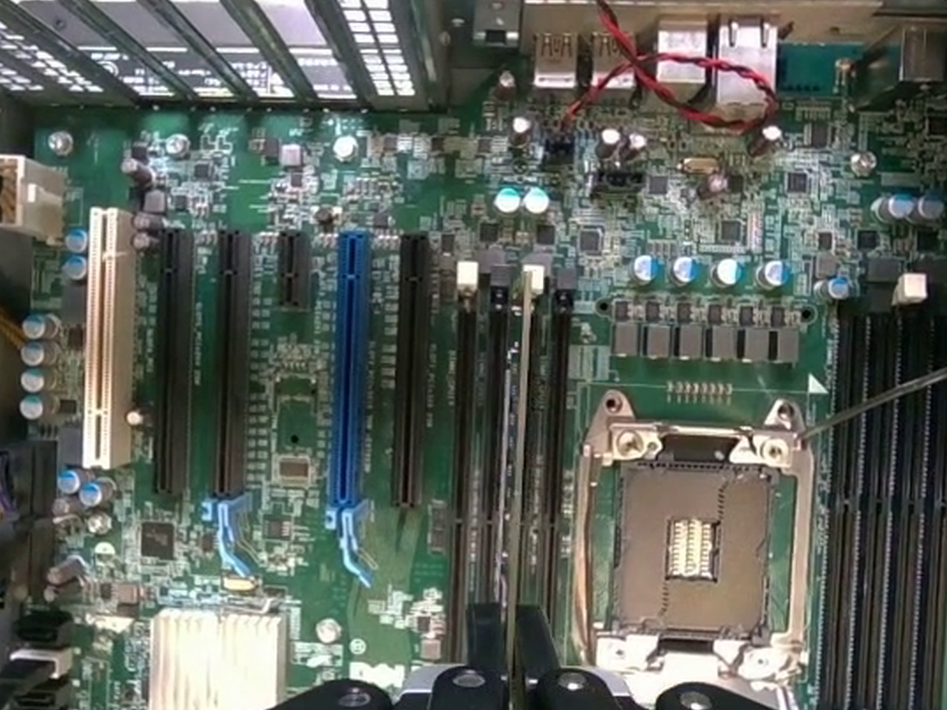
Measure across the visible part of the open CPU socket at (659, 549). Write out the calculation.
True size ≈ 7.8 cm
Edge pixels: (574, 545), (808, 557)
Size in pixels = sqrt((808 - 574)^2 + (557 - 545)^2) = 234 px
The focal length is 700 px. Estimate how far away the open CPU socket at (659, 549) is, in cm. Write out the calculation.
Depth = focal length * true size / size in pixels = 700 * 7.8 / 234 = 23.3 cm
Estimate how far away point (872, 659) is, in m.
0.227
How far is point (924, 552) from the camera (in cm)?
22.5
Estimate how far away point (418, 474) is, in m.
0.233
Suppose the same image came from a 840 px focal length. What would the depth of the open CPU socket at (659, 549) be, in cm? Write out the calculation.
Depth = focal length * true size / size in pixels = 840 * 7.8 / 234 = 28.0 cm
